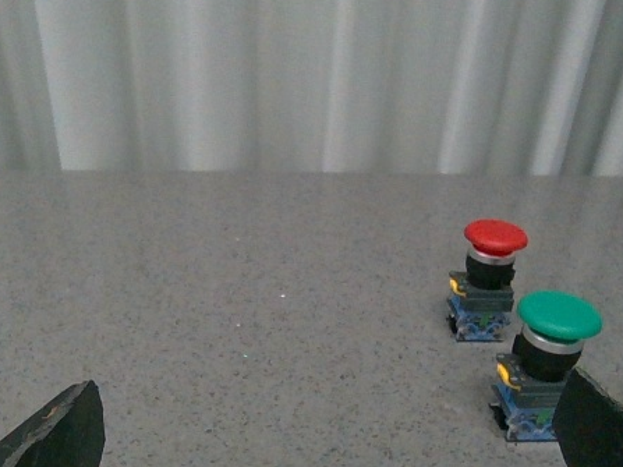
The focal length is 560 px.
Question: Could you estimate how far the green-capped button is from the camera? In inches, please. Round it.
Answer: About 10 inches.

